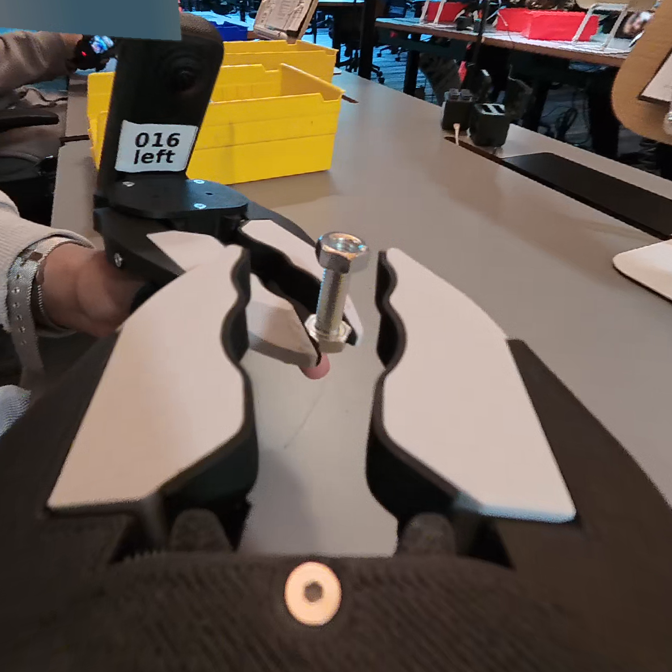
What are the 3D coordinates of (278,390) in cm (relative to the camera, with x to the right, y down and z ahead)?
(-3.8, 3.0, 29.7)

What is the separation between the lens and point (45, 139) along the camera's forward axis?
0.909m

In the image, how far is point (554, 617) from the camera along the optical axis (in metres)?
0.055

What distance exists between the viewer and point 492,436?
0.255 ft

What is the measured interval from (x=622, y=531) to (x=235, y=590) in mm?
51

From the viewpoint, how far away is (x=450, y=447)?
7.6 centimetres

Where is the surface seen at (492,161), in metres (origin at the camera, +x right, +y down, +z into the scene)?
(0.226, -0.261, 0.644)

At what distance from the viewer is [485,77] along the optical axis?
0.717 meters

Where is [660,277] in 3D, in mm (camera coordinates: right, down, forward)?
(287, -58, 415)

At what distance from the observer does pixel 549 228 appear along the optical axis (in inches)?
19.26

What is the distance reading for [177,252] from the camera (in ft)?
0.604

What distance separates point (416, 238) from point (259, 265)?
0.935 ft

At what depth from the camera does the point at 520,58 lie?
6.570ft

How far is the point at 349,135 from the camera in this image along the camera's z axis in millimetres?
726
